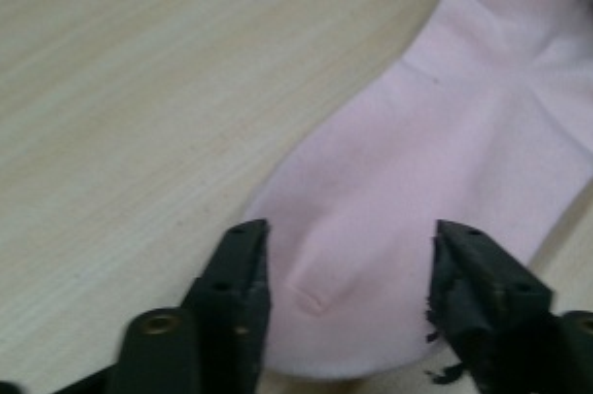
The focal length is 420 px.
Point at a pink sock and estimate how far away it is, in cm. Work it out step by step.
Pixel: (510, 111)
Endpoints: (364, 92), (509, 251)
Span in the image = √((509 - 364)² + (251 - 92)²) = 215 px
Physical span ≈ 7.5 cm
Depth = focal length × physical span / span in the image = 420 × 7.5 / 215 = 14.7 cm
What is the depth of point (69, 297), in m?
0.128
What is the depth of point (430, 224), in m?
0.124
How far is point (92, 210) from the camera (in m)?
0.139
